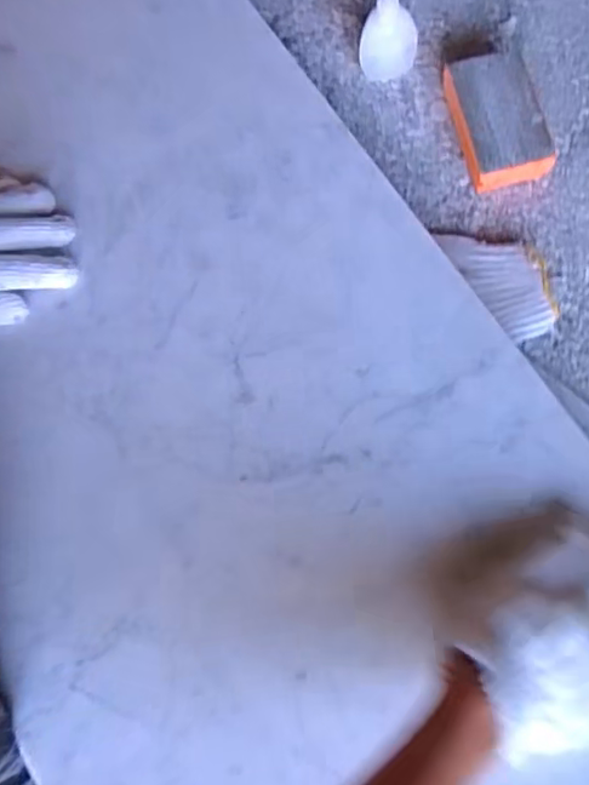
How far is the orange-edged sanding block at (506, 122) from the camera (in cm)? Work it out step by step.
Edge pixels: (479, 54), (518, 185)
Real size ≈ 10.2 cm
Size in the image = sqrt((518 - 479)^2 + (185 - 54)^2) = 137 px
Focal length ≈ 690 px
Depth = focal length * real size / size in the image = 690 * 10.2 / 137 = 51.4 cm
